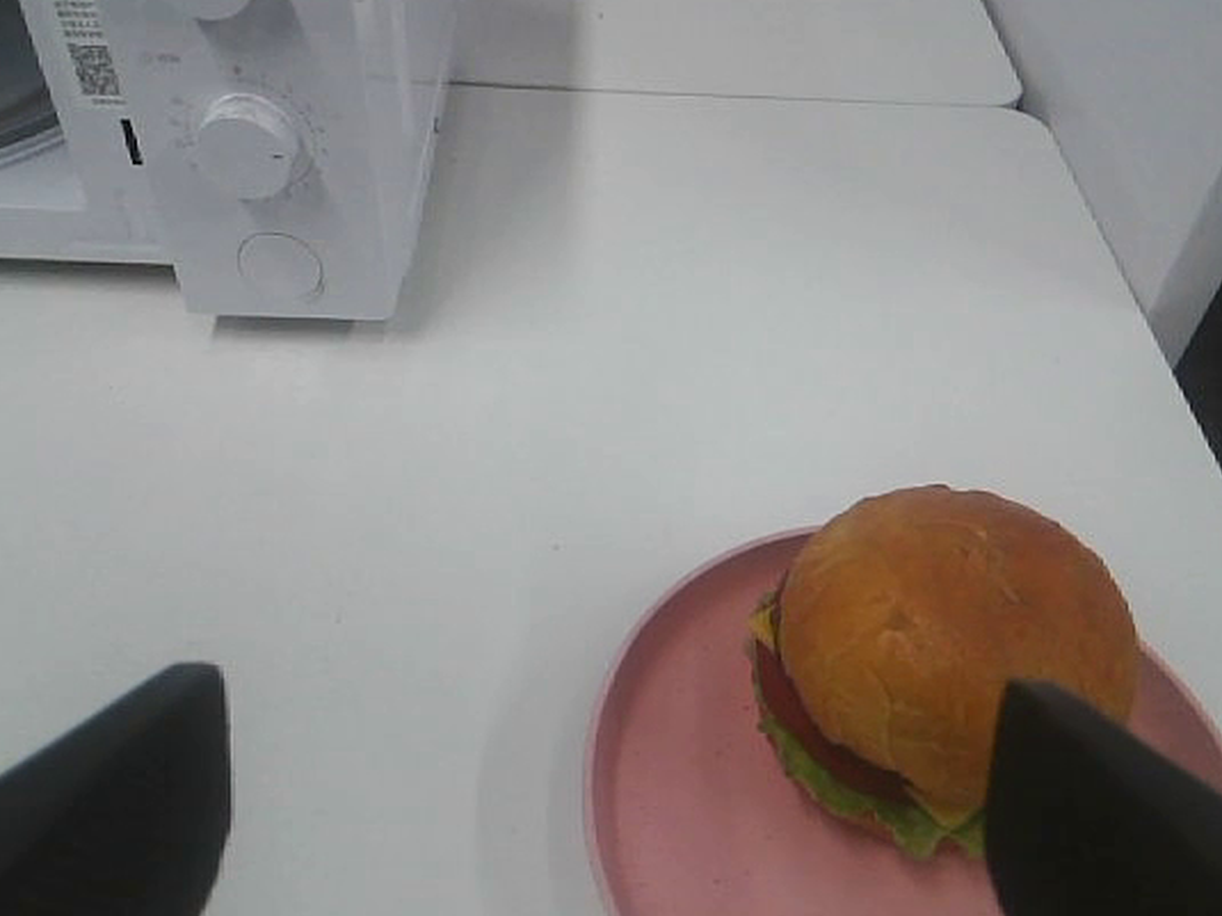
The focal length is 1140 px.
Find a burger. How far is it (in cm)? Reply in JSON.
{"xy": [946, 656], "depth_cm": 29.1}
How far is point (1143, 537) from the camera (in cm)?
44.6
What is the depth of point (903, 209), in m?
0.594
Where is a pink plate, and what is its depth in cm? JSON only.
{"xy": [690, 862], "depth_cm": 33.8}
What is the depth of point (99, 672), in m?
0.391
